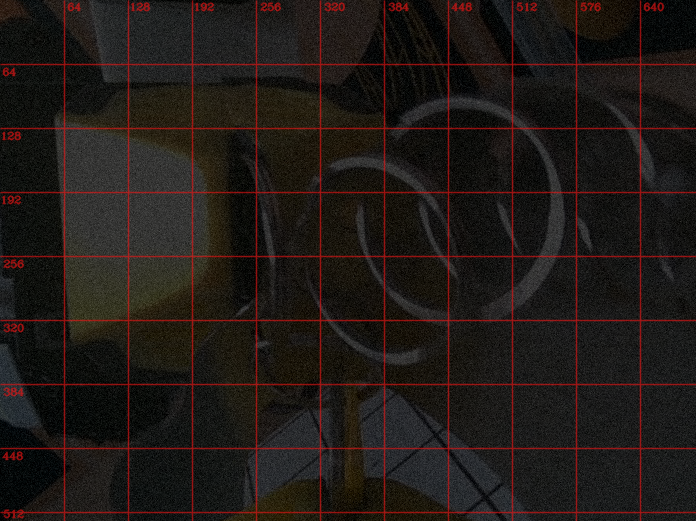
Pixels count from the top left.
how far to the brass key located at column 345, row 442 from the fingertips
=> 16 mm
